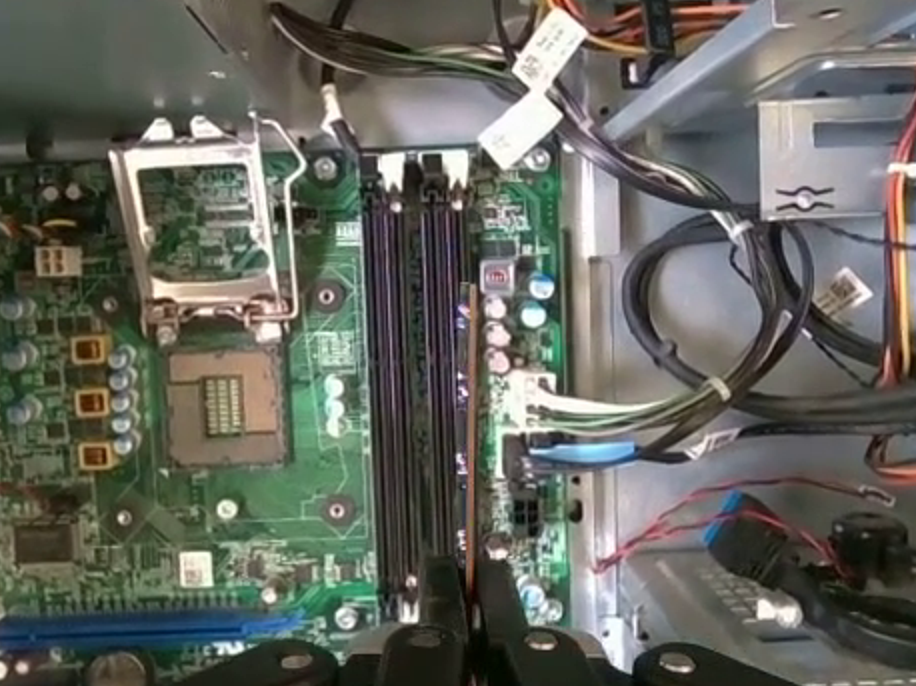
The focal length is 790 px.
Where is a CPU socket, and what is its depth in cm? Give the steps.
Location: (227, 405)
Edge pixels: (166, 411), (284, 405)
Size in the image = √((284 − 166)² + (411 − 405)²) = 118 px
Actual size ≈ 4.1 cm
Depth = focal length × actual size ÷ size in the image = 790 × 4.1 ÷ 118 = 27.4 cm
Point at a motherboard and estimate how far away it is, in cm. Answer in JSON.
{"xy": [253, 513], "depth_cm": 27.6}
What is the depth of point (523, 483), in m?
0.27
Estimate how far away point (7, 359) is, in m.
0.26
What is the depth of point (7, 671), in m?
0.28
